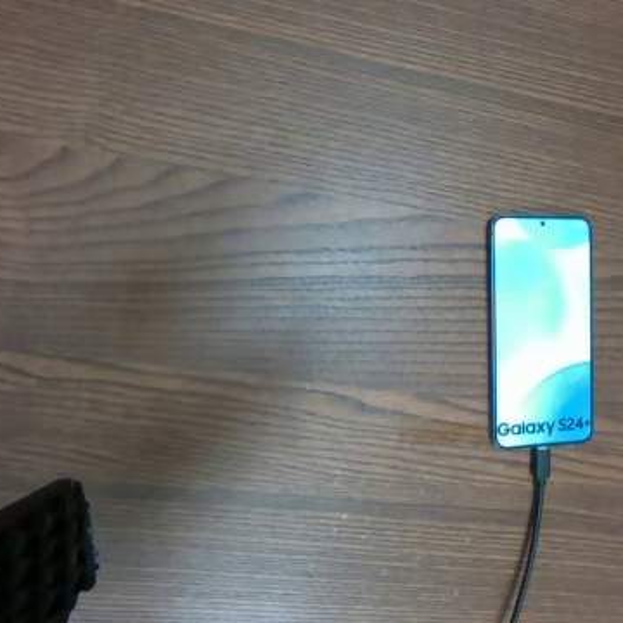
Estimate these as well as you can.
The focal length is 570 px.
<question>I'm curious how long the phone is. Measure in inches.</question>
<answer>About 6.2 inches</answer>
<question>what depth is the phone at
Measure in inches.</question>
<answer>About 15.1 inches</answer>
